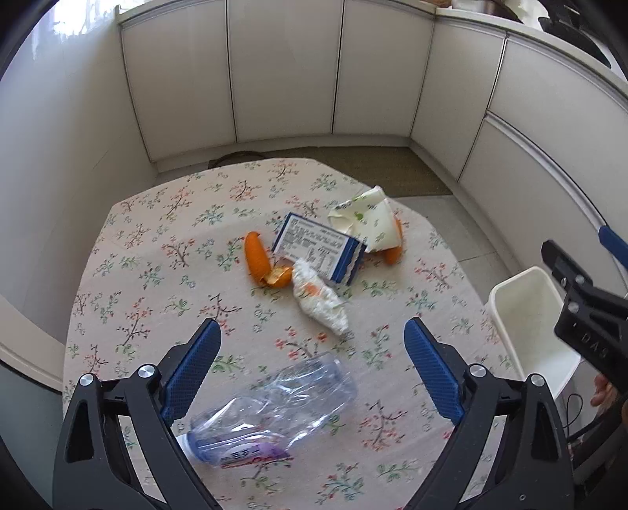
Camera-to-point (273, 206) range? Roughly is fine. Somewhere near 36 centimeters.
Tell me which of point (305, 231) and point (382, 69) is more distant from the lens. Point (382, 69), it's more distant.
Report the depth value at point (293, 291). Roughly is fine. Estimated at 29 centimeters.
